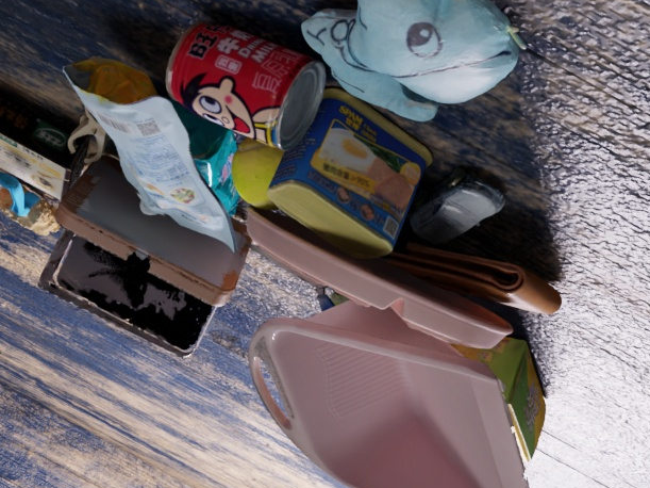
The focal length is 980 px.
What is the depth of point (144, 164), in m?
0.75
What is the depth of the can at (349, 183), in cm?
70.8
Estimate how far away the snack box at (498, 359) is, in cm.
100.7
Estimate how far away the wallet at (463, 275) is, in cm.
77.2
